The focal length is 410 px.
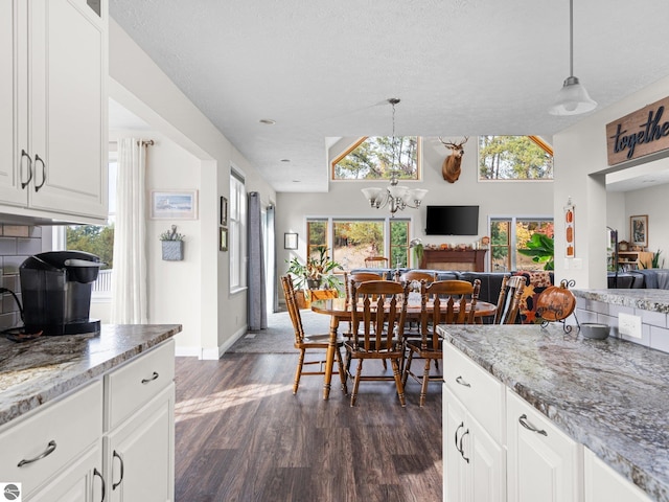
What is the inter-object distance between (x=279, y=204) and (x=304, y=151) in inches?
168

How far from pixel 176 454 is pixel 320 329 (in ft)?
12.8

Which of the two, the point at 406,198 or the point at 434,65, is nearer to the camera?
the point at 434,65

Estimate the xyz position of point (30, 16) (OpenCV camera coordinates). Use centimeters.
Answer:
(-97, -75, 133)

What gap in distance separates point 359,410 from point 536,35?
2746mm

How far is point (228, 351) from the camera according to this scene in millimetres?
4848

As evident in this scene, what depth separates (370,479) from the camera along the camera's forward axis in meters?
2.14

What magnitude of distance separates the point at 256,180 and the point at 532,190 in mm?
6600

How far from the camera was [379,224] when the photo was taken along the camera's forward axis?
32.3 feet

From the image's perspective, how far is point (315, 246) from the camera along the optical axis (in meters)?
9.86

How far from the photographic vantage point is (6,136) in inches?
48.3

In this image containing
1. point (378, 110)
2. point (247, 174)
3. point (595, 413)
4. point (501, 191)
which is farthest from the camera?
point (501, 191)

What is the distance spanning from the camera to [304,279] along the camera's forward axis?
28.3ft

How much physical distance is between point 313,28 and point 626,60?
2186 millimetres

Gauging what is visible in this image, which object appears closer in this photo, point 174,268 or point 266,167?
point 174,268

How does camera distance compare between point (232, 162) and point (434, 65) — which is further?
point (232, 162)

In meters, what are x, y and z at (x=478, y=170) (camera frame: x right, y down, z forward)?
(3.42, -1.90, 9.88)

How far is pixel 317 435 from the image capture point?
2.63 meters

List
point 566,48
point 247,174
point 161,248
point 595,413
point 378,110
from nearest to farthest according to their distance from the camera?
point 595,413 < point 566,48 < point 378,110 < point 161,248 < point 247,174

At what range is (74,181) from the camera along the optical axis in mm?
1521

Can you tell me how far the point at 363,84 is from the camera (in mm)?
3221

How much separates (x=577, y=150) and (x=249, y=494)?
4.30 metres

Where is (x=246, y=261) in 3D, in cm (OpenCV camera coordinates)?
(-132, 16, 618)
